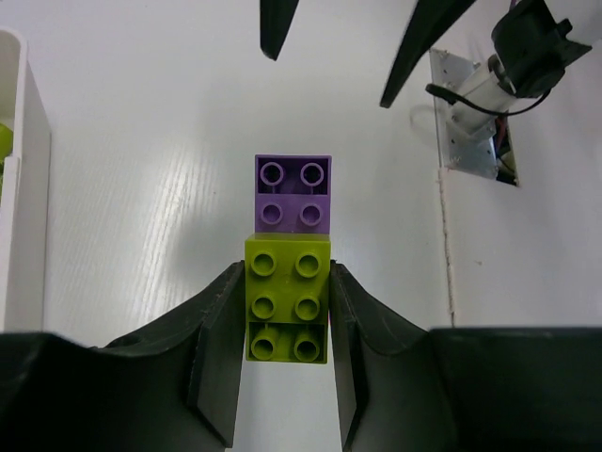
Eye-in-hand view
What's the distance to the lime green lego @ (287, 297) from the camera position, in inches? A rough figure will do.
5 inches.
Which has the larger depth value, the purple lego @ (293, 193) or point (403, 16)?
Point (403, 16).
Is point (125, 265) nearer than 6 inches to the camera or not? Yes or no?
No.
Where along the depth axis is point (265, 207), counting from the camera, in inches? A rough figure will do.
6 inches.
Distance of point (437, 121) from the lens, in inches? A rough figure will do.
20 inches.
